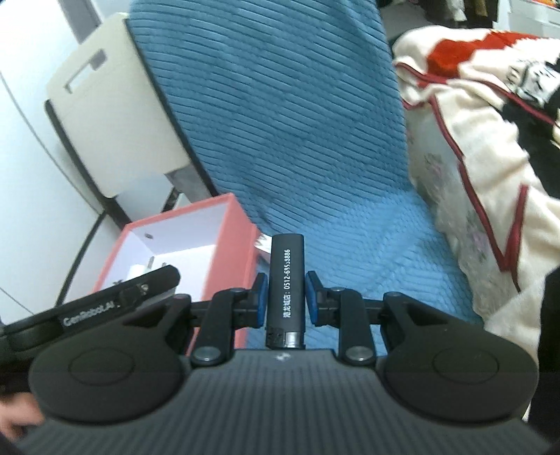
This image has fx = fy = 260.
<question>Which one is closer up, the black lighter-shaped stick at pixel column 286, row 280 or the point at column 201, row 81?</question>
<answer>It's the black lighter-shaped stick at pixel column 286, row 280.</answer>
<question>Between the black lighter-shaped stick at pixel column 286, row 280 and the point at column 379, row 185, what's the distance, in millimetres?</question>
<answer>386mm or so.</answer>
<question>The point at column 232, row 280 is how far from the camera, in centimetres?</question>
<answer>I'd say 38cm.</answer>
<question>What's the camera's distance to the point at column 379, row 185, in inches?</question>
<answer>It's about 18in away.</answer>
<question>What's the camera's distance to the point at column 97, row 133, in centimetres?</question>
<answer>The point at column 97, row 133 sits about 43cm away.</answer>
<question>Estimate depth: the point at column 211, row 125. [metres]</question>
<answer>The depth is 0.40m.</answer>
